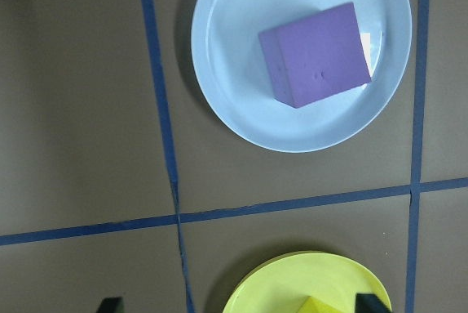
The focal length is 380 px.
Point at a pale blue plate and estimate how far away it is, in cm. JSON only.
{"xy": [231, 69], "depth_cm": 33.6}
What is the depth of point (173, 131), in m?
0.352
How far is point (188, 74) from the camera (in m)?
0.339
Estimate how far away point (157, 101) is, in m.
0.343
